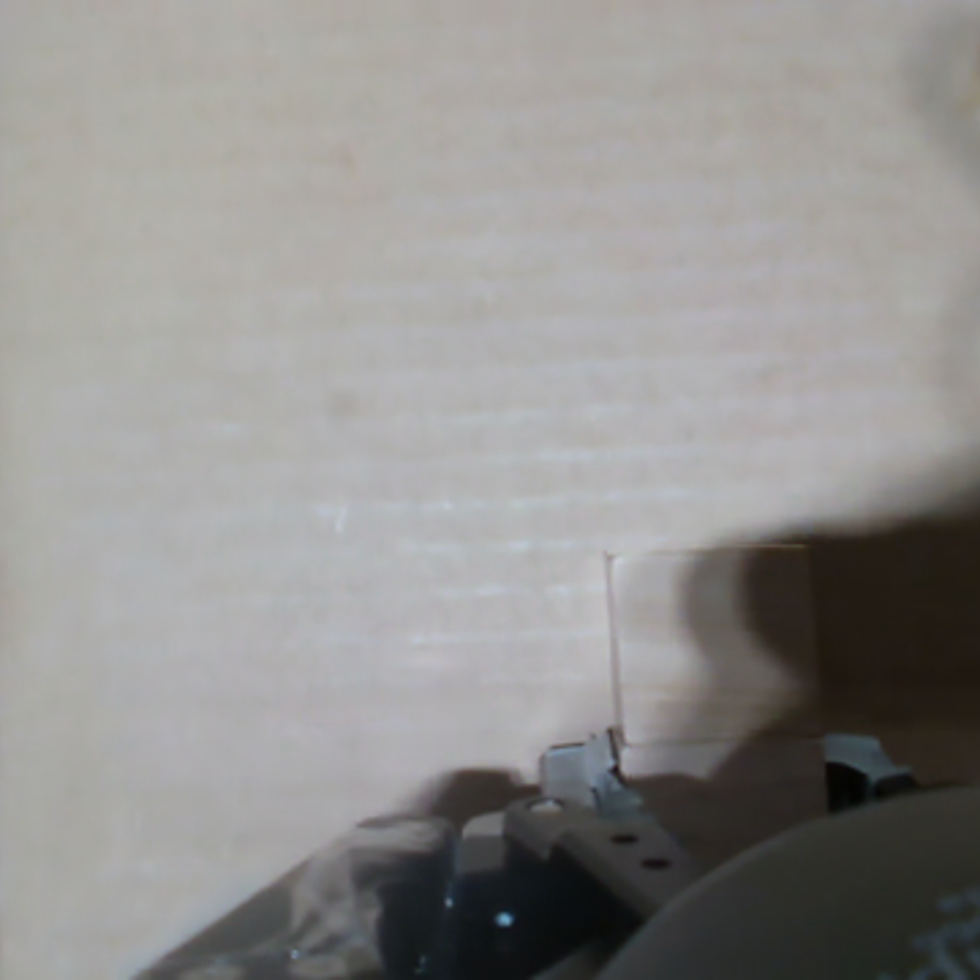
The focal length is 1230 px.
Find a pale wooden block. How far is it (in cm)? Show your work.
Pixel: (709, 608)
Endpoints: (613, 653), (811, 639)
Size in pixels = √((811 − 613)² + (653 − 639)²) = 198 px
Real size ≈ 3.4 cm
Distance from the camera = focal length × real size / size in pixels = 1230 × 3.4 / 198 = 21.1 cm
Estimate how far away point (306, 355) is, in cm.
22.8
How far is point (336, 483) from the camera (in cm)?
22.6
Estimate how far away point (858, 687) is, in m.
0.218
